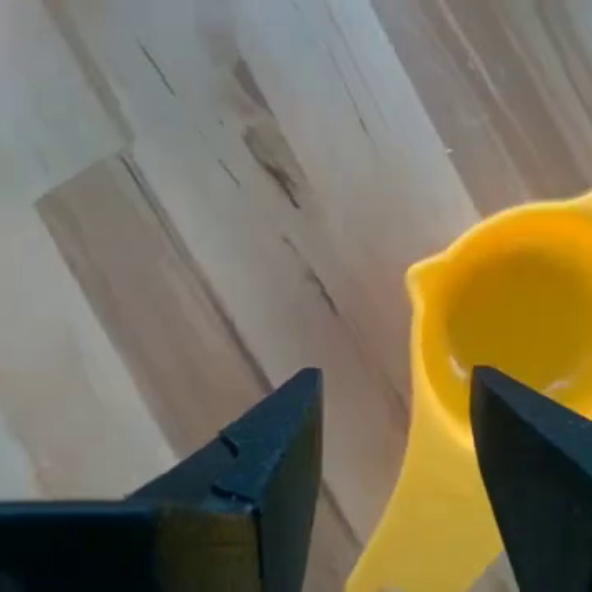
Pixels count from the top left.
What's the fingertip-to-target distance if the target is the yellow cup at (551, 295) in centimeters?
About 8.0 cm.
